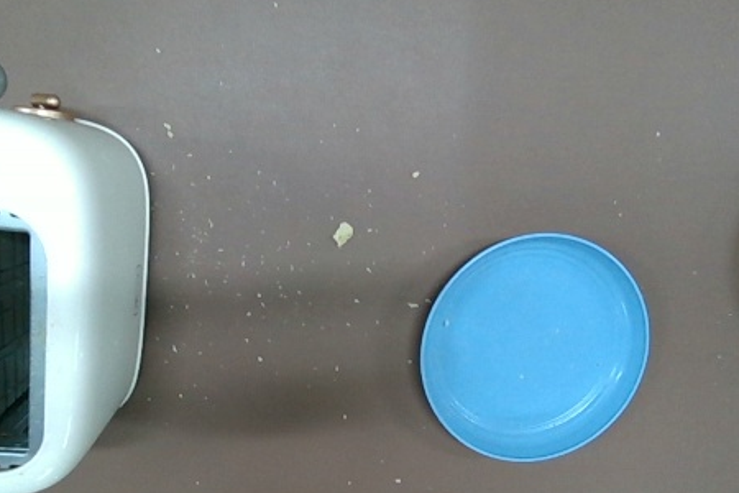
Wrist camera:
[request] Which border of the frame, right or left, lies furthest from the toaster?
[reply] right
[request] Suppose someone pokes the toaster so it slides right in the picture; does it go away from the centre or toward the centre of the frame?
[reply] toward the centre
